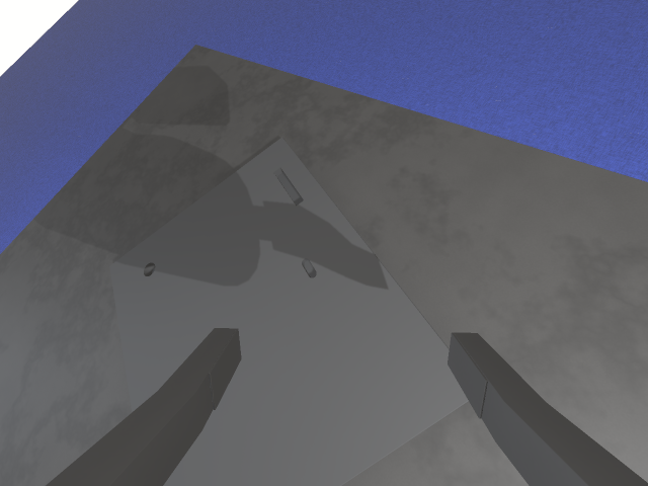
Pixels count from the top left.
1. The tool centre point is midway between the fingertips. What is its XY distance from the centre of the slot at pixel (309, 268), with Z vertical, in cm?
5.8 centimeters
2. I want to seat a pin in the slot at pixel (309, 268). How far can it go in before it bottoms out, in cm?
0.4 centimeters
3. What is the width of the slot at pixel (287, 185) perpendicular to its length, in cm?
0.7 centimeters
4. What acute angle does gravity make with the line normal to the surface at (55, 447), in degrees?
0 degrees
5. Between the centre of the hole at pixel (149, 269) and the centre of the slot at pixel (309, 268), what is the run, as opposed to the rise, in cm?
13.9 centimeters
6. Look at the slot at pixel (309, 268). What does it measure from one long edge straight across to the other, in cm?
0.6 centimeters
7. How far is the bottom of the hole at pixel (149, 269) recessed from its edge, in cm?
0.7 centimeters
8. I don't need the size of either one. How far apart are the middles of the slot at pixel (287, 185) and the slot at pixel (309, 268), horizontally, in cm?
6.9 centimeters
